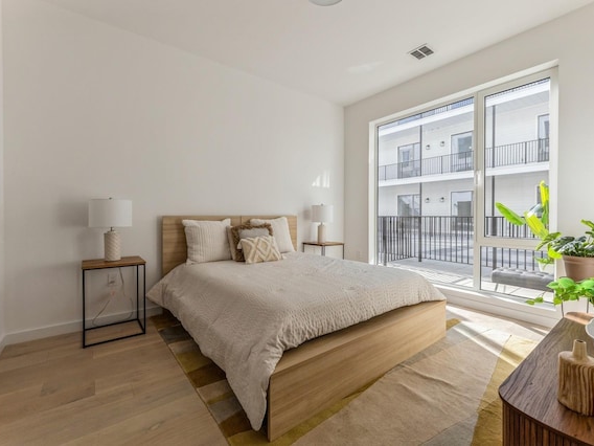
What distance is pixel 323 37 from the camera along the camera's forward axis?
2.86 meters

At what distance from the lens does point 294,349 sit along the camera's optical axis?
1.57 meters

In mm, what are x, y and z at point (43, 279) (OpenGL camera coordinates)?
(-2125, -470, -2523)

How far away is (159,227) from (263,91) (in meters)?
2.12

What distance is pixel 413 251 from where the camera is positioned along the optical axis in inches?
172

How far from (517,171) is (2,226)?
4.71 meters

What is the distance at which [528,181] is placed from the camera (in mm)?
2947

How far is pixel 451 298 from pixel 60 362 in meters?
3.75

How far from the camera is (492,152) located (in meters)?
3.17

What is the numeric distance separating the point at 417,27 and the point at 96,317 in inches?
159

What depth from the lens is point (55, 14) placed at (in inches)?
100

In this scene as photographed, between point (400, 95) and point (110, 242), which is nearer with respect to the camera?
point (110, 242)

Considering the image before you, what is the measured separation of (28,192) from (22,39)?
123cm

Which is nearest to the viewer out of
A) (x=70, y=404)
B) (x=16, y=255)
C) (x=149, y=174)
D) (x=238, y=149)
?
(x=70, y=404)

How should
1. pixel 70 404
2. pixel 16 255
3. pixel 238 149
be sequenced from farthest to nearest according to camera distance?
pixel 238 149 → pixel 16 255 → pixel 70 404

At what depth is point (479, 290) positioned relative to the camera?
3273 millimetres

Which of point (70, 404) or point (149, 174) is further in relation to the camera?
point (149, 174)

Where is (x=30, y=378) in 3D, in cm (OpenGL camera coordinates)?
(-169, -99, -192)

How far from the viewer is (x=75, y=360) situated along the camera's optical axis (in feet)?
7.03

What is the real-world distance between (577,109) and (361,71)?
218 centimetres

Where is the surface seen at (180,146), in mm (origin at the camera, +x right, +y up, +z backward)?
(-1238, 820, -3143)

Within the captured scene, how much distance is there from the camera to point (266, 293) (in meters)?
1.81

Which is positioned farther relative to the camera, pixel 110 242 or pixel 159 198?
pixel 159 198
